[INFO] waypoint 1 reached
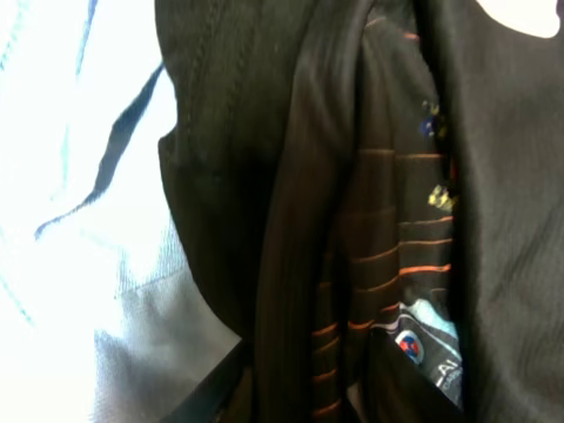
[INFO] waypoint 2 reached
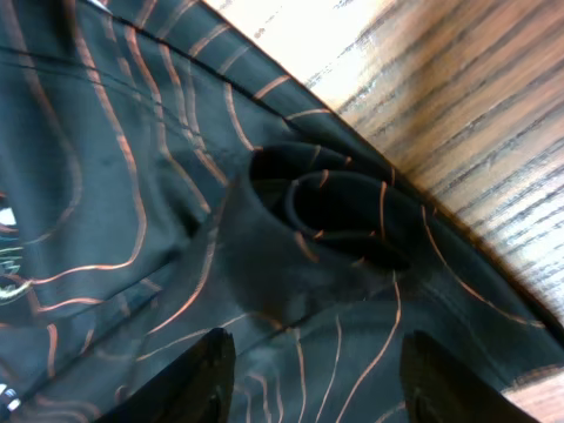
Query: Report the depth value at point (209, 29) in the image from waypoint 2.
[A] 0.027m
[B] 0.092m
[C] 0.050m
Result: [B] 0.092m
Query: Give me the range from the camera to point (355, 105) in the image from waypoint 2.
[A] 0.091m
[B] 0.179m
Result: [A] 0.091m
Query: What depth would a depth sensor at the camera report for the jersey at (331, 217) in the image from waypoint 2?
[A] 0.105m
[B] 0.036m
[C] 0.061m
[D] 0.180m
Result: [A] 0.105m
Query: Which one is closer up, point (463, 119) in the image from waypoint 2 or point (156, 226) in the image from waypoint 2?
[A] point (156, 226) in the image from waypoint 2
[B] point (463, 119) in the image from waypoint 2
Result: [B] point (463, 119) in the image from waypoint 2
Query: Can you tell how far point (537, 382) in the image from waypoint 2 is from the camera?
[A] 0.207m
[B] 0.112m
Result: [B] 0.112m
